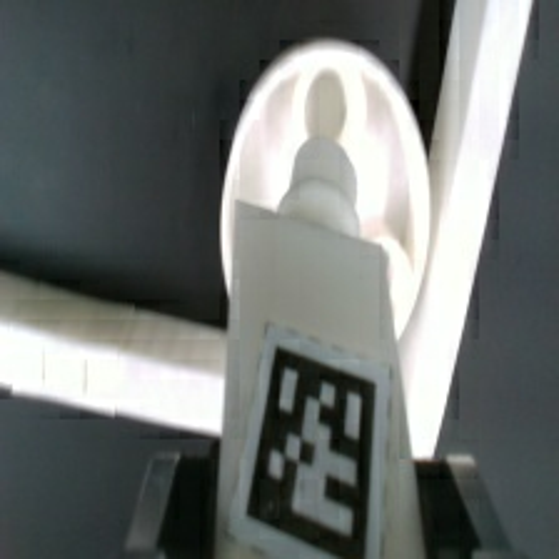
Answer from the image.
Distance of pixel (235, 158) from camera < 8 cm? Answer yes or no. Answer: no
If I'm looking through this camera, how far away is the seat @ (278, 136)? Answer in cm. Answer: 20.5
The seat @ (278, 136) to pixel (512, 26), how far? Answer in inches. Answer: 4.4
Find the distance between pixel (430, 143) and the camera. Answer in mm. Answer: 216
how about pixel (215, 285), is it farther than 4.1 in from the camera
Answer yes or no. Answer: yes
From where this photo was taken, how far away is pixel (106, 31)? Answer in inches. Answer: 7.7
